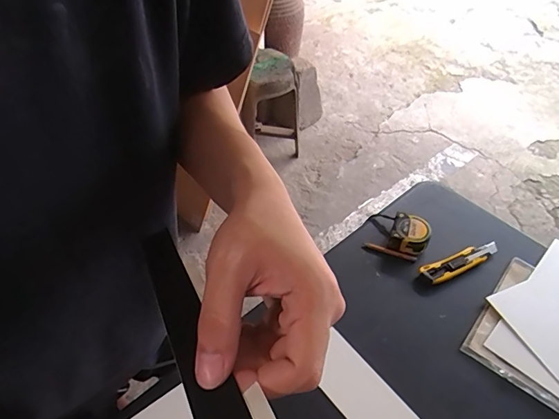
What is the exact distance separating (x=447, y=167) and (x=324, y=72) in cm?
102.7

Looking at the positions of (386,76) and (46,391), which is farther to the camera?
(386,76)

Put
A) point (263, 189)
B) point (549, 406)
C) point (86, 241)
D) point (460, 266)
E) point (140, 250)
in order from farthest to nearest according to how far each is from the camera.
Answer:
point (460, 266) → point (549, 406) → point (140, 250) → point (86, 241) → point (263, 189)

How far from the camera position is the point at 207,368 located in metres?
0.213

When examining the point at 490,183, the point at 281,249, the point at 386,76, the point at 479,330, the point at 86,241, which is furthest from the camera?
the point at 386,76

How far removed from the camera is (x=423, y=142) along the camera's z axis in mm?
2210

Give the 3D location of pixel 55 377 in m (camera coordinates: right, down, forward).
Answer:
(-0.198, 0.148, 0.381)

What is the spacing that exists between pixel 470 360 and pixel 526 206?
62.21 inches

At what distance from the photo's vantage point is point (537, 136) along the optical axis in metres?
2.519

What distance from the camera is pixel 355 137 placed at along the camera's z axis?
218.8 cm

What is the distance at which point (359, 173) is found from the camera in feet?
6.722

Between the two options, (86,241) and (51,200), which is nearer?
(51,200)

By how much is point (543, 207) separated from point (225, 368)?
6.955 ft

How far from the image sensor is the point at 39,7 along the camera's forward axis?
219 millimetres

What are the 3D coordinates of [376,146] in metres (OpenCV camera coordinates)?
(0.484, -0.317, 2.161)

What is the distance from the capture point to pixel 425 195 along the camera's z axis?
853mm

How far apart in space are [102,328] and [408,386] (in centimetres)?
41.5

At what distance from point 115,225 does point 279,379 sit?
19.6 cm

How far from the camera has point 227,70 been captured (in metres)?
0.354

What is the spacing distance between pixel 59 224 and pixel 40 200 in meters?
0.028

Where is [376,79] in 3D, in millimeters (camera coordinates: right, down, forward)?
(600, -801, 2663)

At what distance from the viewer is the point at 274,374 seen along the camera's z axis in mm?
206

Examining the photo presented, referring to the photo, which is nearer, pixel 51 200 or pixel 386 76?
pixel 51 200
